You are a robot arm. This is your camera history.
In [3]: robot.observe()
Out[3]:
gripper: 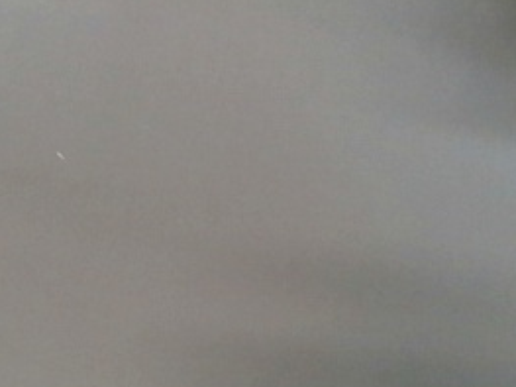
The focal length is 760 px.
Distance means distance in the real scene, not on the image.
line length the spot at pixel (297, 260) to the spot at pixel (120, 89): 185 millimeters
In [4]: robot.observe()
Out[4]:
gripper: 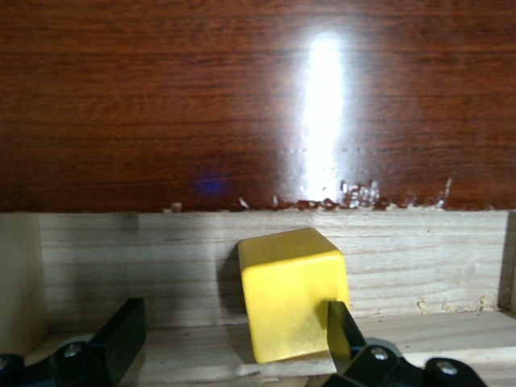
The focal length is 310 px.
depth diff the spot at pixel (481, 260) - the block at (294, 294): 63 millimeters
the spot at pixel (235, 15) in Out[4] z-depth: 94 millimeters
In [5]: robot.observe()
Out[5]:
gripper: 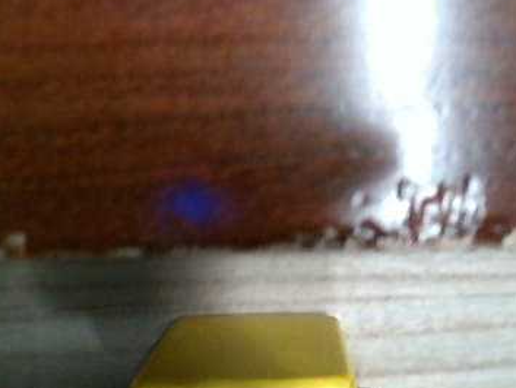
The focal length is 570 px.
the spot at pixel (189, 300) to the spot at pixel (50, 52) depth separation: 92 millimeters
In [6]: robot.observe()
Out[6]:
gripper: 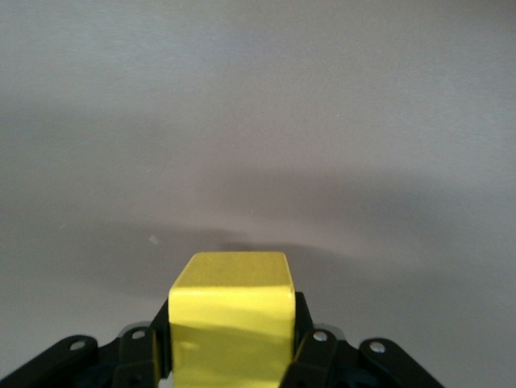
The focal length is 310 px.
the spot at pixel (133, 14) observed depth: 173 millimeters
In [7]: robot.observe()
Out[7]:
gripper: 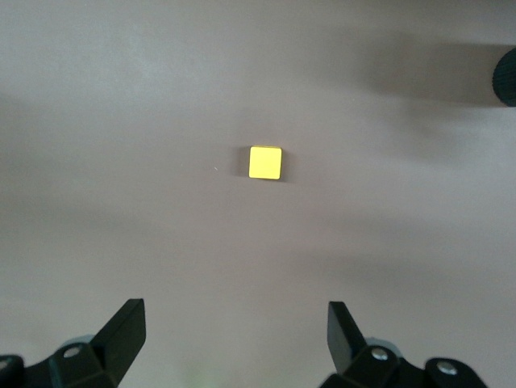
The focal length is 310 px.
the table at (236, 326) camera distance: 622 millimeters
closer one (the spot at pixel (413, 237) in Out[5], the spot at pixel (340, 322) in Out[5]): the spot at pixel (413, 237) in Out[5]
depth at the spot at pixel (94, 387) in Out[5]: 170 millimeters
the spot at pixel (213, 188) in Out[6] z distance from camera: 197 millimeters
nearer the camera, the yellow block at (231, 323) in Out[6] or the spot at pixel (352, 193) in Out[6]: the yellow block at (231, 323) in Out[6]
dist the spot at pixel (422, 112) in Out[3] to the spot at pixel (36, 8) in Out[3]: 292 millimeters
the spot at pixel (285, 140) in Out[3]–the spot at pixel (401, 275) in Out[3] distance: 138 millimeters
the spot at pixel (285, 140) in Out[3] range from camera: 571 millimeters
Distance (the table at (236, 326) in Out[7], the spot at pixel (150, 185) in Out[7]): 324 millimeters
